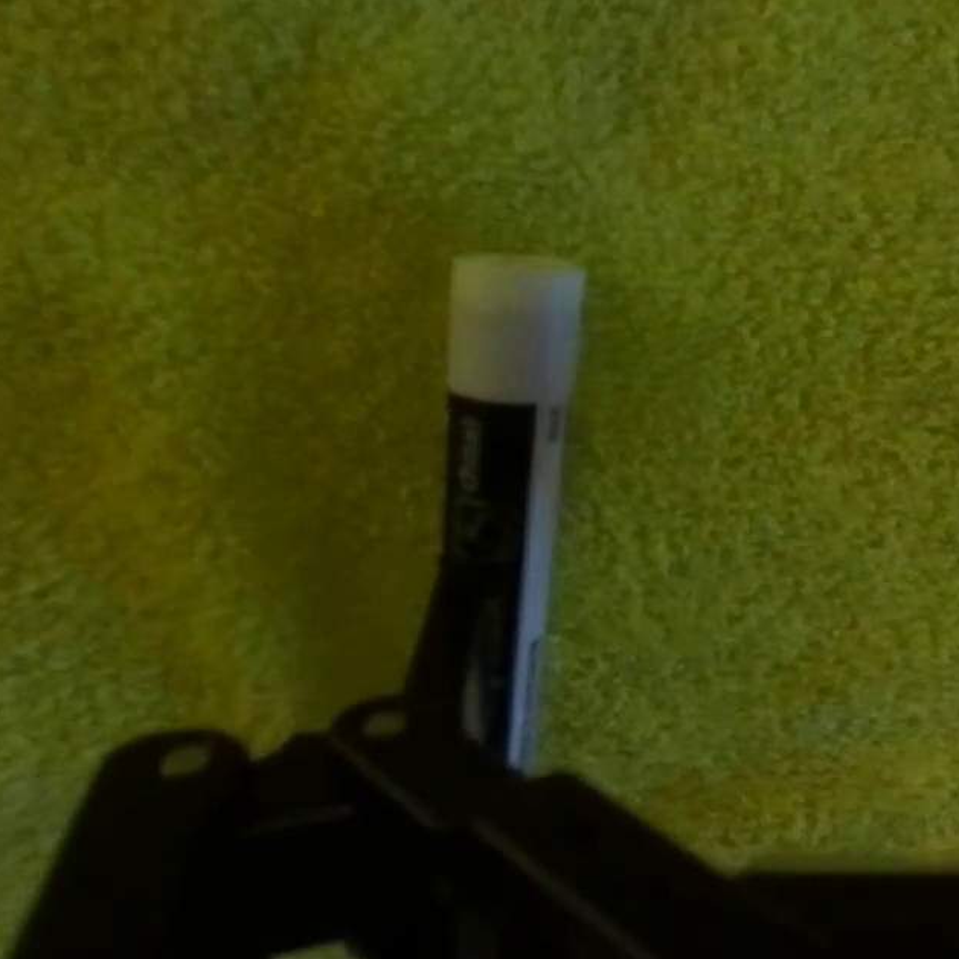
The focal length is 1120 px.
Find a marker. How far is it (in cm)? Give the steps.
Location: (519, 293)
Endpoints: (445, 504), (556, 516)
Size in the image = sqrt((556 - 445)^2 + (516 - 504)^2) = 112 px
True size ≈ 1.7 cm
Distance = focal length * true size / size in the image = 1120 * 1.7 / 112 = 17.0 cm
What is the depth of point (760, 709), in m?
0.196
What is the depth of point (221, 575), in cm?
17.3
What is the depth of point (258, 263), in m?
0.160
